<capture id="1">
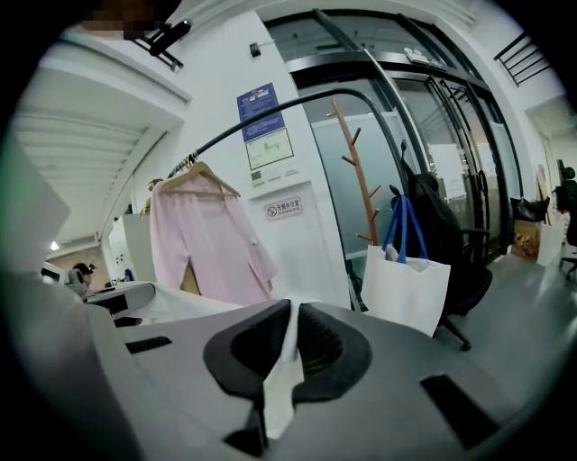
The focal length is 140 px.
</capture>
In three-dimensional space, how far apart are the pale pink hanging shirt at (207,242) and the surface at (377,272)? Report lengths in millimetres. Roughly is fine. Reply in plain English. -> The real-world distance between the pale pink hanging shirt at (207,242) and the surface at (377,272) is approximately 629 mm.
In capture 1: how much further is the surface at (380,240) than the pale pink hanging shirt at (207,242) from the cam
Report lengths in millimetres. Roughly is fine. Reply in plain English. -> Relative to the camera, the surface at (380,240) is deeper than the pale pink hanging shirt at (207,242) by 672 mm.
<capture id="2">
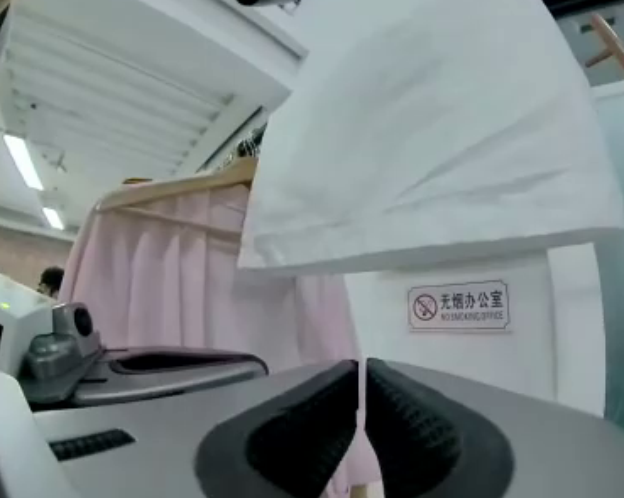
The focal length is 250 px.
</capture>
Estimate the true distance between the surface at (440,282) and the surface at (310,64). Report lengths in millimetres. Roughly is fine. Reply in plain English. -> The distance separating the surface at (440,282) and the surface at (310,64) is roughly 1359 mm.
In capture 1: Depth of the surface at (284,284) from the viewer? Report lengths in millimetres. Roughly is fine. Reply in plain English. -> Along the camera's viewing axis, the surface at (284,284) is 968 mm out.
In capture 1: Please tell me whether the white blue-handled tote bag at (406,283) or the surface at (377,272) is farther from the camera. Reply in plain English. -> Checking the white blue-handled tote bag at (406,283) against the surface at (377,272), the farther from the camera turns out to be the surface at (377,272).
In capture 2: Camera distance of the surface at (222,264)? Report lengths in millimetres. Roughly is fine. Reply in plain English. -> Seen from the camera, the surface at (222,264) lies at a depth of 405 mm.
